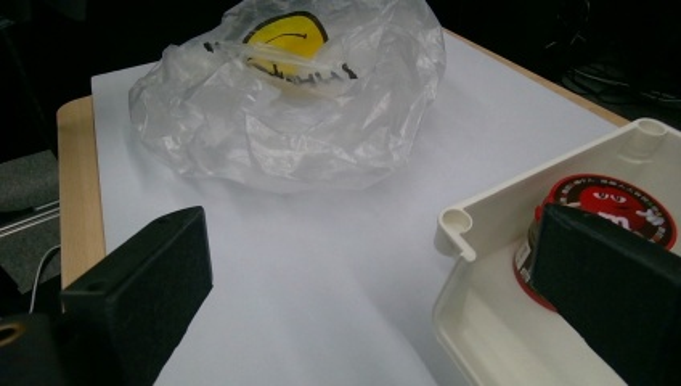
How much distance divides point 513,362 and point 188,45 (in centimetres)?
46.1

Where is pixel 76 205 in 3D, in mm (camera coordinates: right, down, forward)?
(-263, 12, 345)

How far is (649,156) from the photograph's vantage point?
25.5cm

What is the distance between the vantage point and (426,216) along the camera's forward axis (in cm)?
30.4

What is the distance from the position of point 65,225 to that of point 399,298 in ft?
1.031

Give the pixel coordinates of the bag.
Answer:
[297, 97]

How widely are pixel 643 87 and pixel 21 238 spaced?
2.491 metres

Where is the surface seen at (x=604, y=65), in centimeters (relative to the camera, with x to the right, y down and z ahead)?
(133.6, -64.3, 174.8)

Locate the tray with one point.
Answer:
(473, 242)

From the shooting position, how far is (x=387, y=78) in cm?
30.6

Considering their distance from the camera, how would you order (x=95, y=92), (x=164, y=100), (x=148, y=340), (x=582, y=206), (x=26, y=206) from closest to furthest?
1. (x=148, y=340)
2. (x=582, y=206)
3. (x=164, y=100)
4. (x=95, y=92)
5. (x=26, y=206)

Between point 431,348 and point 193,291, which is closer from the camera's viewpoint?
point 193,291

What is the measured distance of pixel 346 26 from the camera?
379 mm

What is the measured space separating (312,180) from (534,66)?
1644mm

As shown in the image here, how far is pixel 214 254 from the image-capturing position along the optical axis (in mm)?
286

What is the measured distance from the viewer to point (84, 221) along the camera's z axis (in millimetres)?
327

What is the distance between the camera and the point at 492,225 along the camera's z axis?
0.240m

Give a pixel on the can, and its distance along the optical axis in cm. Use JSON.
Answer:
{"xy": [611, 206], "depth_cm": 20.4}

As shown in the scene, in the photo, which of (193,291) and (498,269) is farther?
(498,269)

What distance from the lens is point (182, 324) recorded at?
0.244 feet
